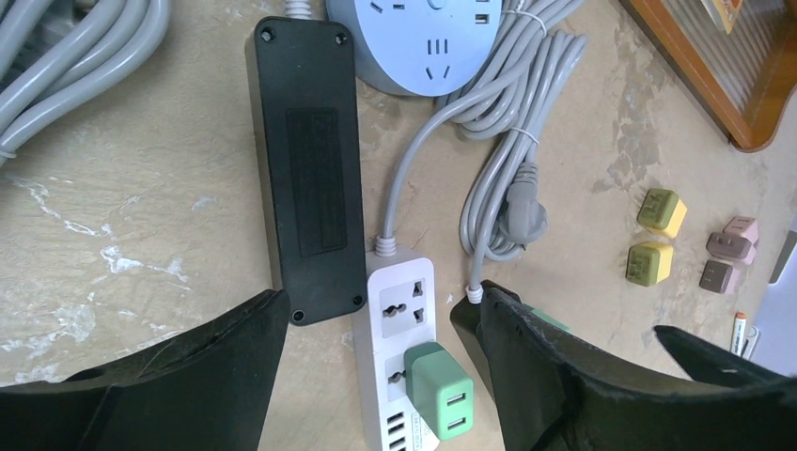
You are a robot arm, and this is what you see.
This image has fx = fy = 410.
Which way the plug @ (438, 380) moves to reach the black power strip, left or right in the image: left.
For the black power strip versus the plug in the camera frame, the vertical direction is up.
